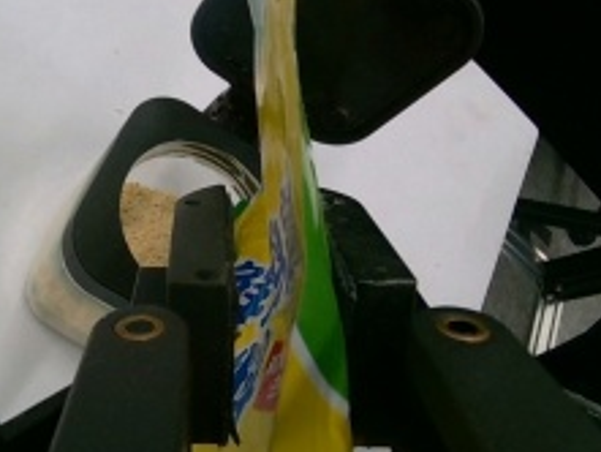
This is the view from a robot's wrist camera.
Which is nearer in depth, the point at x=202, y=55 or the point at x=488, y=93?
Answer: The point at x=202, y=55.
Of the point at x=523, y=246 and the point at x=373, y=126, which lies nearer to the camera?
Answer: The point at x=373, y=126.
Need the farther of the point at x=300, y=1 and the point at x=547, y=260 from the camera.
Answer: The point at x=547, y=260.
